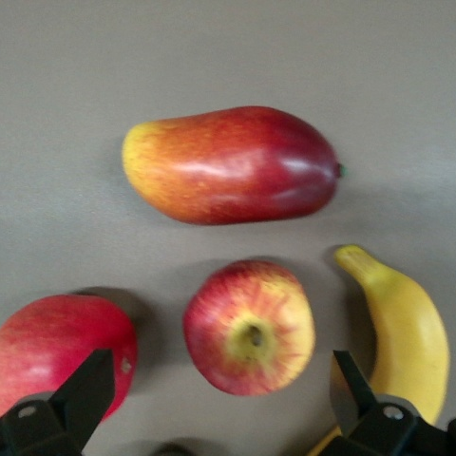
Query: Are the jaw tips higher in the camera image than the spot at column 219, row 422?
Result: Yes.
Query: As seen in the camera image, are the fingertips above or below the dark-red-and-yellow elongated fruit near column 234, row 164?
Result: Below.
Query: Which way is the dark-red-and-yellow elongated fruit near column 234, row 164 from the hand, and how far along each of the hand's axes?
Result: 5 mm to the right / 94 mm up / 27 mm forward.
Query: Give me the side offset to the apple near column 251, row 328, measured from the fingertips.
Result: 13 mm to the right.
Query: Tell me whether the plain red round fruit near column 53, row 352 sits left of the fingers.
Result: Yes.
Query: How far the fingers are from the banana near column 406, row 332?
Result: Roughly 117 mm.
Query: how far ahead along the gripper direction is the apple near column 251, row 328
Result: Roughly 23 mm.
